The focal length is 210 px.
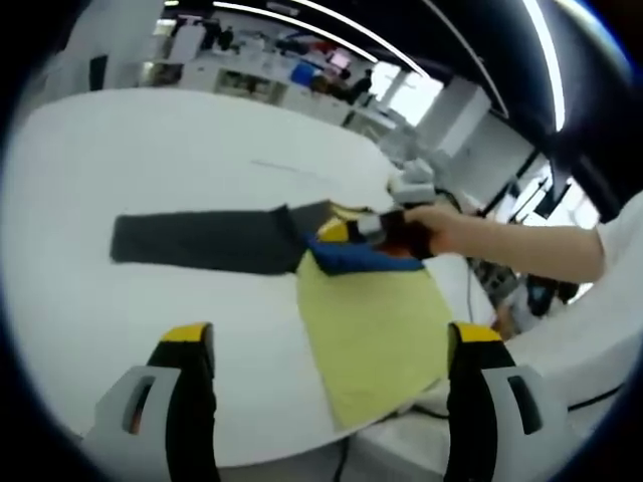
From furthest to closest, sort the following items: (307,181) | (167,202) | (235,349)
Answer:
(307,181), (167,202), (235,349)

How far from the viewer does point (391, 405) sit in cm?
23.0

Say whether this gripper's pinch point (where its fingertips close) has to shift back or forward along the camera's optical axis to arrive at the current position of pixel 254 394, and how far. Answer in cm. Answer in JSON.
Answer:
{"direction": "forward", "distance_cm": 5.5}

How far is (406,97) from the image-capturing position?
17.125 ft

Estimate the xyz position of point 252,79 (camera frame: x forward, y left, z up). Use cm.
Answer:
(333.0, 159.2, 321.0)

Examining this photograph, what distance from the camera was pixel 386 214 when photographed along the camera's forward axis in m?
0.293

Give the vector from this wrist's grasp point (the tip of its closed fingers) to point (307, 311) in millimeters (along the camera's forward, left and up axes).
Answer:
(166, 29, -58)

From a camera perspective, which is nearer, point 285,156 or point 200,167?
point 200,167

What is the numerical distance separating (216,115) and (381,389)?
0.855 meters

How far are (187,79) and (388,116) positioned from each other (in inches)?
154.90

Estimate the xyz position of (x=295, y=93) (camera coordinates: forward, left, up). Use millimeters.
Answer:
(1923, 367, 1529)

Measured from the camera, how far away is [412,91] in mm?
5004

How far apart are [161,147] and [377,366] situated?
0.631m

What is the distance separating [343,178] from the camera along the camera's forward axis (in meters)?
0.644

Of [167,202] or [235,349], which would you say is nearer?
[235,349]

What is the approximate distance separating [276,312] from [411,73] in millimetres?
7465

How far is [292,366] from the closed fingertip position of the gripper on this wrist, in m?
0.156

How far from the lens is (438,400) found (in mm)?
257

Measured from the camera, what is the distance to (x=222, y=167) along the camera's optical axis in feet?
1.363

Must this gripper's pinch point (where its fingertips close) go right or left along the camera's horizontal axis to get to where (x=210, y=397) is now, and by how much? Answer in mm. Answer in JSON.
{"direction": "left", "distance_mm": 44}

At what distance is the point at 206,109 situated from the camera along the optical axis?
1.913 ft

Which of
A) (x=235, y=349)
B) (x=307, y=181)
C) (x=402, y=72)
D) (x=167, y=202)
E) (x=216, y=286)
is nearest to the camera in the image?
(x=235, y=349)

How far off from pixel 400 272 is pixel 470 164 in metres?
4.942

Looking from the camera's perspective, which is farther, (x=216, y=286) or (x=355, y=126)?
(x=355, y=126)

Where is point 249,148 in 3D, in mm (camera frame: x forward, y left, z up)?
(521, 219, 239)

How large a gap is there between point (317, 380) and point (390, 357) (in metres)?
0.131

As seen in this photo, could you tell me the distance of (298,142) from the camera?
0.693 meters
